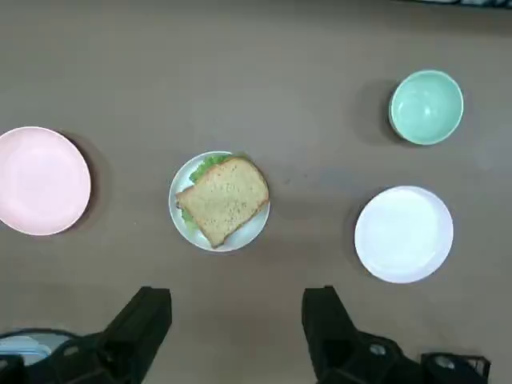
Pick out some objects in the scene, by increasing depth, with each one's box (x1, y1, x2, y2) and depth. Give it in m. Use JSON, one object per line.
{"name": "sandwich", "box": [176, 155, 269, 248], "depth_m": 0.515}
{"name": "mint green bowl", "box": [390, 70, 463, 146], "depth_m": 0.550}
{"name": "white plate", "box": [169, 151, 270, 252], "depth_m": 0.579}
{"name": "pink plate", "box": [0, 126, 90, 235], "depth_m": 0.580}
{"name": "white plate", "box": [354, 186, 454, 283], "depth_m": 0.585}

